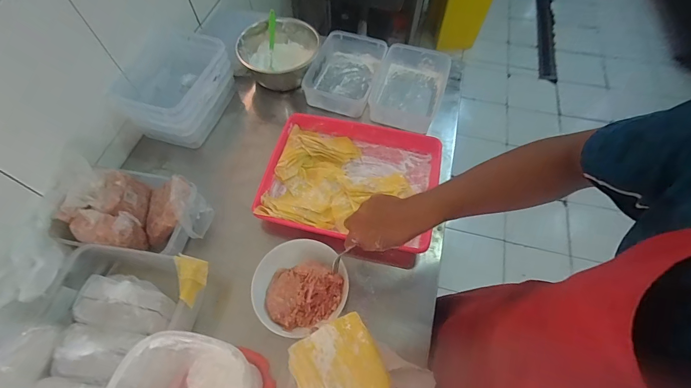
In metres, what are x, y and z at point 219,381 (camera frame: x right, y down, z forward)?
(-0.208, 0.309, 0.546)

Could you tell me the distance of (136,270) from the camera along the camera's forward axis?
0.656 meters

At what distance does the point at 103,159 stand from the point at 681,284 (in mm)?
941

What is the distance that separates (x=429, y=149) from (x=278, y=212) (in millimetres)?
365

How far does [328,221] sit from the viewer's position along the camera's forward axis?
689 mm

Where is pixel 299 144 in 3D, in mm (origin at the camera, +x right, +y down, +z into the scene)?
(-105, -112, 756)

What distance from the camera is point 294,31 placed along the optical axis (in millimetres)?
914

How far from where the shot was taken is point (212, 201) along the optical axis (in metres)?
0.724

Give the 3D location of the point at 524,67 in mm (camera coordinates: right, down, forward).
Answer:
(1127, -798, 2080)

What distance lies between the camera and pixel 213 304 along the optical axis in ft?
2.010

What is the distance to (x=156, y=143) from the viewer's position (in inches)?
31.14

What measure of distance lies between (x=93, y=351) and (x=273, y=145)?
0.511 meters

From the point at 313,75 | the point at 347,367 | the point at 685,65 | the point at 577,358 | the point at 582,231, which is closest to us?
the point at 577,358

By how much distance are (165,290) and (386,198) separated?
0.490 m

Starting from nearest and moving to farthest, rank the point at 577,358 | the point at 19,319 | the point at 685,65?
the point at 577,358 < the point at 19,319 < the point at 685,65

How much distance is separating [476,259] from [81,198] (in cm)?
149.7

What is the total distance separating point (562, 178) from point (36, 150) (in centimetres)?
94.4

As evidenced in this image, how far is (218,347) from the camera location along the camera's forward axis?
422 millimetres

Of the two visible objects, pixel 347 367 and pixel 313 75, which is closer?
pixel 347 367

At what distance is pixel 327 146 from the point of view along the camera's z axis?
2.481ft

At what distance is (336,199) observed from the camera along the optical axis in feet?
2.326

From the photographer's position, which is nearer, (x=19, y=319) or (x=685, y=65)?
(x=19, y=319)

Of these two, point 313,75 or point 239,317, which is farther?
point 313,75
